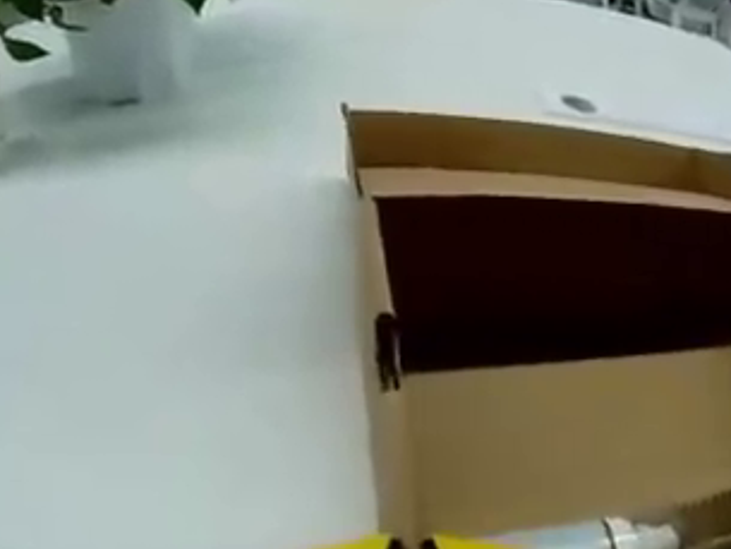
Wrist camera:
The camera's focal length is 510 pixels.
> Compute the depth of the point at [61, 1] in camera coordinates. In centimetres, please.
34.6 centimetres.
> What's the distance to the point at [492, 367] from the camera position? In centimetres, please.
24.8 centimetres.
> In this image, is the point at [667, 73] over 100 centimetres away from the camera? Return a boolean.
False
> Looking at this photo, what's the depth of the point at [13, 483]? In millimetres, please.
191 millimetres.
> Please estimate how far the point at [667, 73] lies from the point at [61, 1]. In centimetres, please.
80.3 centimetres.
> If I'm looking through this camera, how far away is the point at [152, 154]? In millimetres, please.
393 millimetres.
